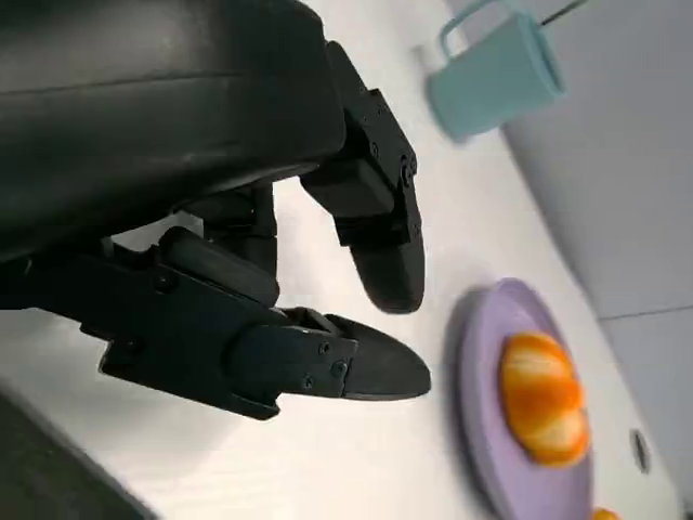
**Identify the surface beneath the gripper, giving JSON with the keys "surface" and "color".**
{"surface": "tabletop", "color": "white"}

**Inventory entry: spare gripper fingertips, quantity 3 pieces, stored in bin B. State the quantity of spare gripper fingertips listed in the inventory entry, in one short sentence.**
The entry lists 3 pieces.

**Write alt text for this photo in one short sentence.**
A black robot gripper reaches over a white table with a bread-like item on a purple plate and a light blue-green mug.

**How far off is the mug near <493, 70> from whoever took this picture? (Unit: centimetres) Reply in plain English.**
I'd say 33.1 centimeters.

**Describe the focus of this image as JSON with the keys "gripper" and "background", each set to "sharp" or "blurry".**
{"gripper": "sharp", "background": "blurry"}

